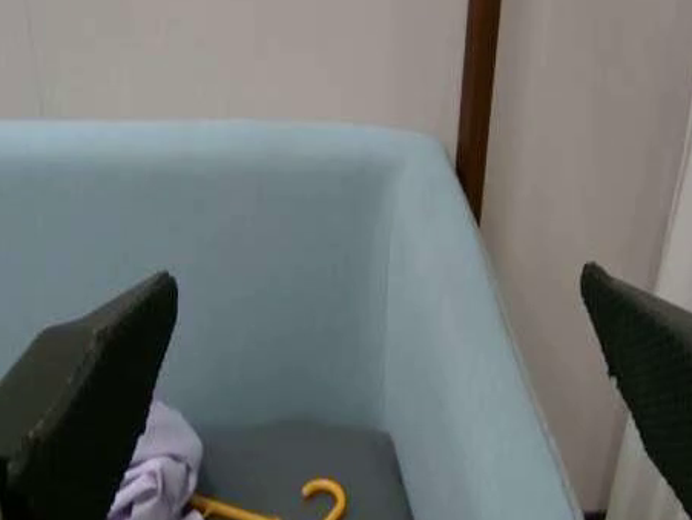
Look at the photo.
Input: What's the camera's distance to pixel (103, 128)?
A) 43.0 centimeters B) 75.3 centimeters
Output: B
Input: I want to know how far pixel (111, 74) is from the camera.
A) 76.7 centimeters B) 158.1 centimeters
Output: A
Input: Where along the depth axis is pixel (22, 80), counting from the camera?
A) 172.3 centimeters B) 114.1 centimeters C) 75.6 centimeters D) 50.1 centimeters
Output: C
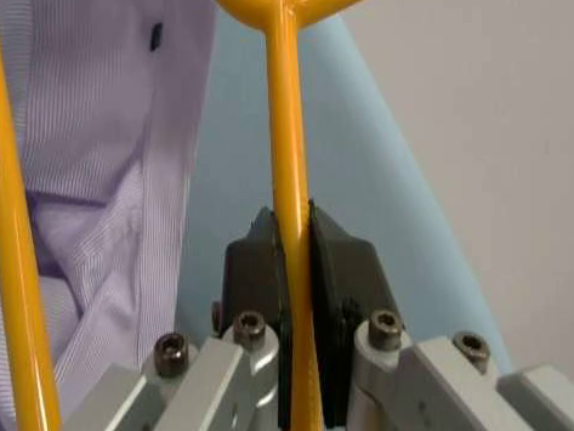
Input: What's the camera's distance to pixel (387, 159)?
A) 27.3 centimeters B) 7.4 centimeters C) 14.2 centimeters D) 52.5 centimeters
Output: D
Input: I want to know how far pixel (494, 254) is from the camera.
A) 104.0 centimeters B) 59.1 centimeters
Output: B
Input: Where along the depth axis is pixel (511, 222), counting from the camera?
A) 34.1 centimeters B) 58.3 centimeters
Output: B
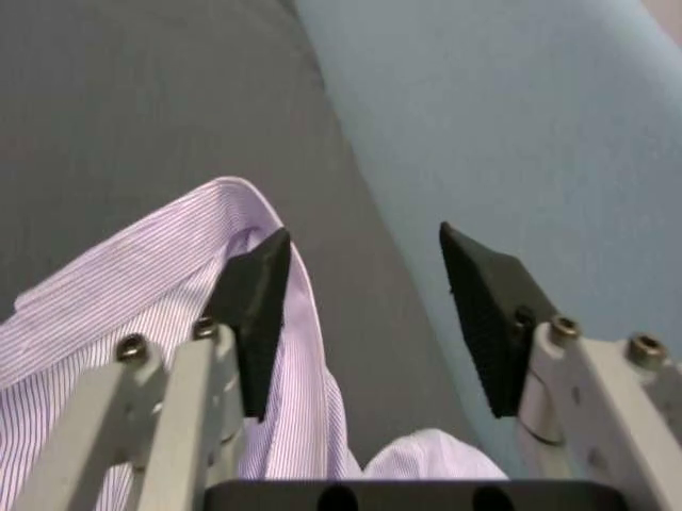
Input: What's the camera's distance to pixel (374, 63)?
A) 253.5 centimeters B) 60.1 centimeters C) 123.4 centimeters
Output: B
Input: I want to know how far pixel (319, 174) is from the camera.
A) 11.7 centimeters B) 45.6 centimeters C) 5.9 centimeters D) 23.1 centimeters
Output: B
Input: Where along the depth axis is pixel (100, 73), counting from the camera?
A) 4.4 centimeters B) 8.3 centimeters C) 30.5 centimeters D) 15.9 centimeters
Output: C
